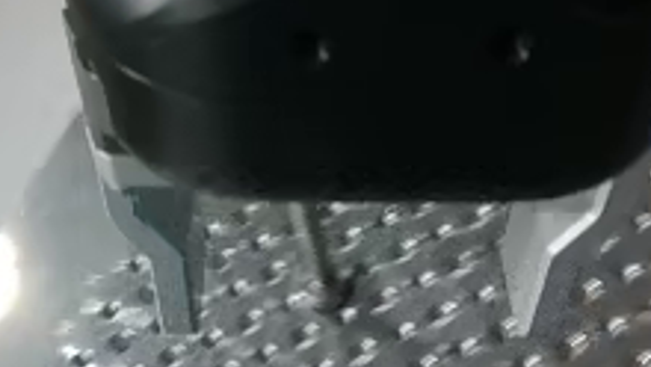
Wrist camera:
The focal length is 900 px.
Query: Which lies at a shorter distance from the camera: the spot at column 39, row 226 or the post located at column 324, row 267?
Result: The post located at column 324, row 267
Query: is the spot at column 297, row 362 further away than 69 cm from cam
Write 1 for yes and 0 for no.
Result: 0
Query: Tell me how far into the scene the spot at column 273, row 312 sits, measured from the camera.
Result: Roughly 29.8 cm
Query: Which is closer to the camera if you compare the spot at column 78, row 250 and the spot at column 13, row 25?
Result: The spot at column 78, row 250
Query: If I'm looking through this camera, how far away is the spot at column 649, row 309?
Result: Roughly 27.7 cm
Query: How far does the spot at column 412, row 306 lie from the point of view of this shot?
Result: Roughly 29.1 cm
